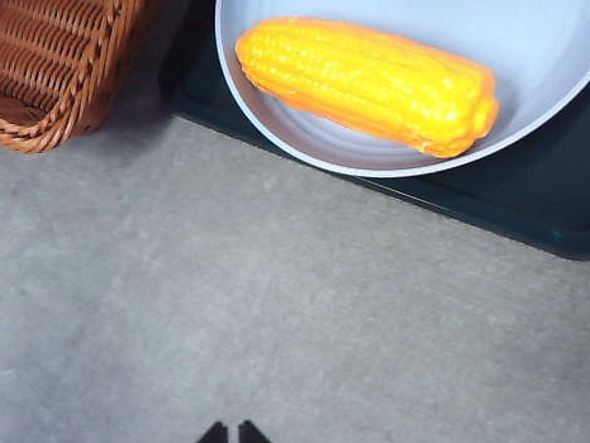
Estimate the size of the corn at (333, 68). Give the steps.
Actual size ≈ 13.2 cm
Edges: (240, 37), (493, 121)
Apparent size = √((493 - 240)² + (121 - 37)²) = 267 px
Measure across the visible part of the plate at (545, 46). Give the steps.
Actual size ≈ 16.4 cm
Edges: (229, 87), (583, 87)
Apparent size = 583 - 229 = 354 px
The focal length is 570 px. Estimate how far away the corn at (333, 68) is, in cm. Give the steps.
Depth = focal length · actual size / apparent size = 570 · 13.2 / 267 = 28.2 cm
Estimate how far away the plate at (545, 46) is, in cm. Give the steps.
Depth = focal length · actual size / apparent size = 570 · 16.4 / 354 = 26.4 cm
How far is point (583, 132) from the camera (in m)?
0.268
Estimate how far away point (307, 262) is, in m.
0.306
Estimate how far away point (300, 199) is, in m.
0.313
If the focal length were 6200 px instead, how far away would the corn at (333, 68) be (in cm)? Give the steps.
Depth = focal length · actual size / apparent size = 6200 · 13.2 / 267 = 306.5 cm
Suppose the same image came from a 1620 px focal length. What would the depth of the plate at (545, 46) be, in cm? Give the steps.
Depth = focal length · actual size / apparent size = 1620 · 16.4 / 354 = 75.1 cm
